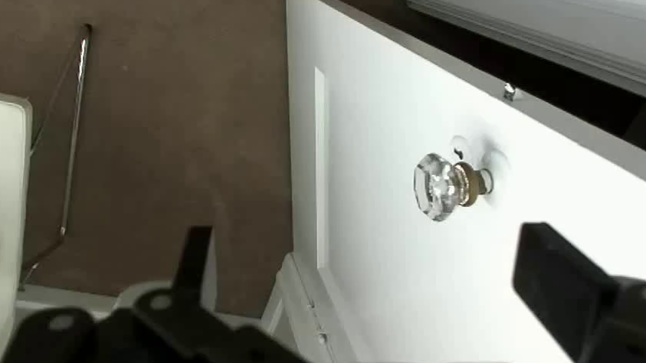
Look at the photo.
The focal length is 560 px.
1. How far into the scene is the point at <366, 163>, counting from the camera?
The point at <366, 163> sits about 825 mm away.
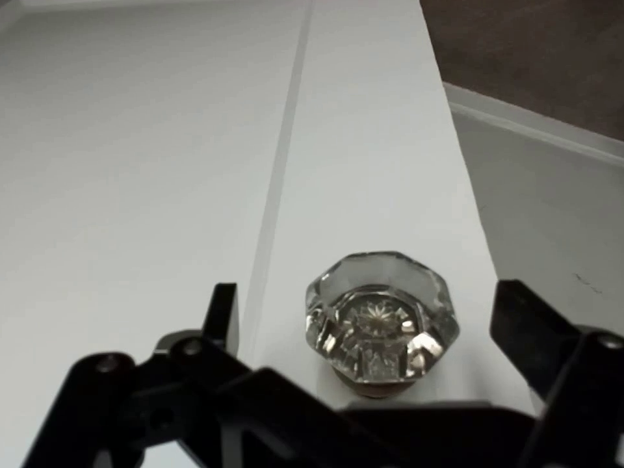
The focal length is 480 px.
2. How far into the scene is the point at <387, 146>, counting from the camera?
The point at <387, 146> sits about 342 mm away.
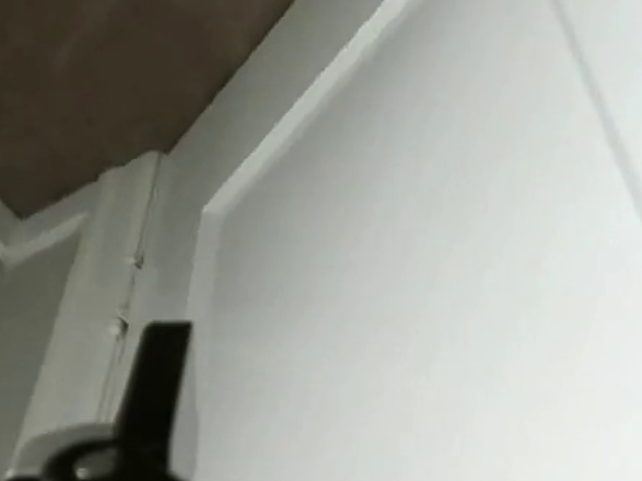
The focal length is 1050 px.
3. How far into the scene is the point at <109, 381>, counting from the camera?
The point at <109, 381> sits about 958 mm away.
